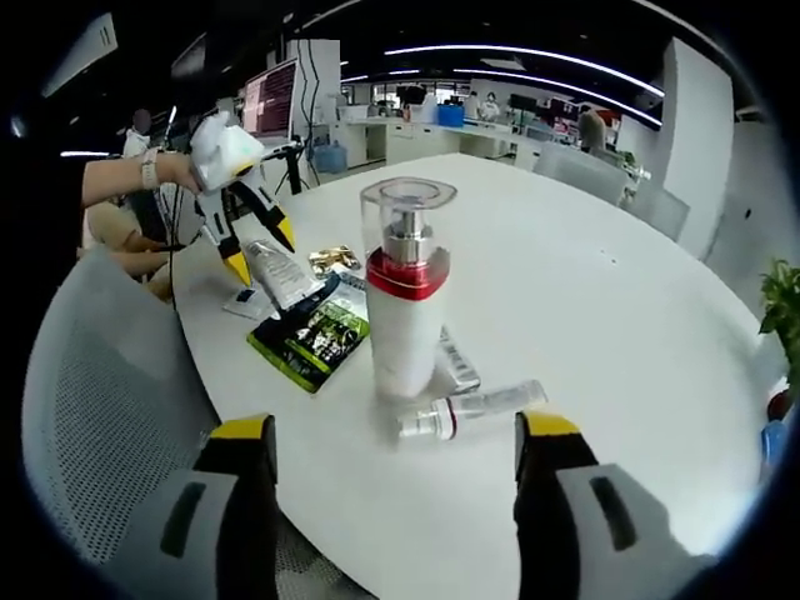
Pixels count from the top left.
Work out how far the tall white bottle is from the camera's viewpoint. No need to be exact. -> 12 centimeters
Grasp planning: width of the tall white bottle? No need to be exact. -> 4 centimeters
